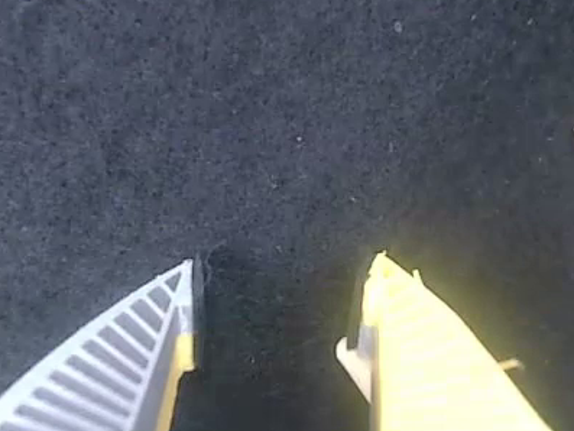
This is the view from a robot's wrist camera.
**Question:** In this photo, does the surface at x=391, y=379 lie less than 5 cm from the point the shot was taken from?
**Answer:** No.

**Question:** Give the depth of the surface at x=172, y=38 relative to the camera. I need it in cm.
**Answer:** 12 cm.

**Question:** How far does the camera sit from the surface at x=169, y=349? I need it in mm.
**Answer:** 103 mm.

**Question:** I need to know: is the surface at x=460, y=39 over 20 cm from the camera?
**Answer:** No.

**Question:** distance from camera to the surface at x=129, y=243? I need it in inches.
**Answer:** 5 in.

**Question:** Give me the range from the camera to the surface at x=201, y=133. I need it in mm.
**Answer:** 120 mm.

